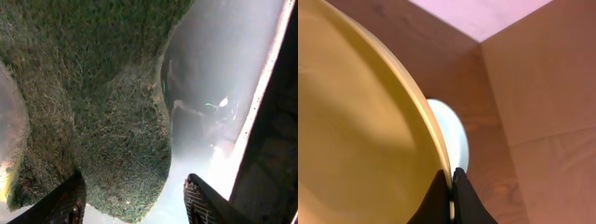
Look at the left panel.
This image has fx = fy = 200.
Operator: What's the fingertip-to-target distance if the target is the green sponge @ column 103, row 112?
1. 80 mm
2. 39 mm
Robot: 2
